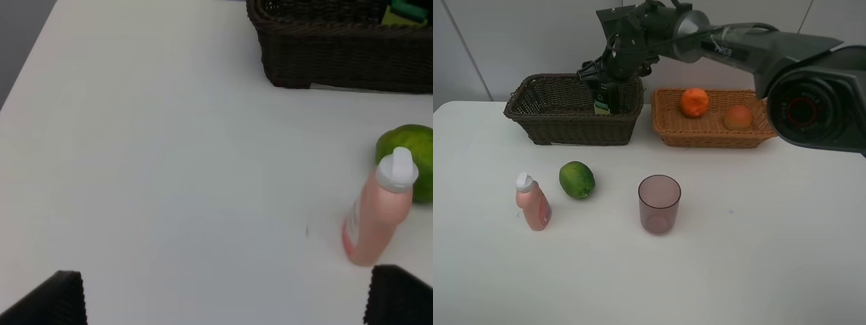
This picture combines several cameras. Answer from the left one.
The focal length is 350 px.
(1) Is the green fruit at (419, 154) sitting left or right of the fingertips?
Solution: right
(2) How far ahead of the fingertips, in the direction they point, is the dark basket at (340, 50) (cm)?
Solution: 35.7
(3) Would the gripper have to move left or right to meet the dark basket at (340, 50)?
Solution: right
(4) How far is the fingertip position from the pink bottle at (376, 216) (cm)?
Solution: 22.8
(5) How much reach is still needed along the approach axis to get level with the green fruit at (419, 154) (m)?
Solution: 0.252
